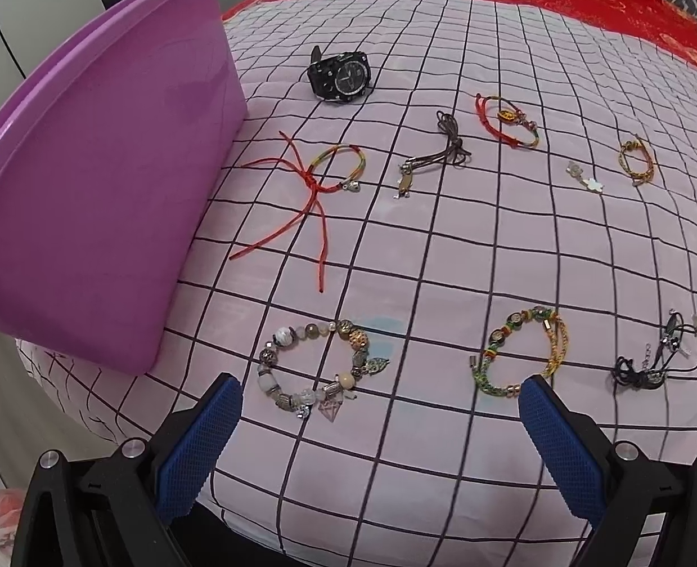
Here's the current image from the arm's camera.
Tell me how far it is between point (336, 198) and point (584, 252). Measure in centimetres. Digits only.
19.2
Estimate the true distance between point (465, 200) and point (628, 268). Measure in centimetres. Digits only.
13.9
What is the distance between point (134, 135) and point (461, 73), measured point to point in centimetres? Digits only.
34.1
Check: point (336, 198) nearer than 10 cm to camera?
Nope.
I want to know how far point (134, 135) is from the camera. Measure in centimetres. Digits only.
17.1
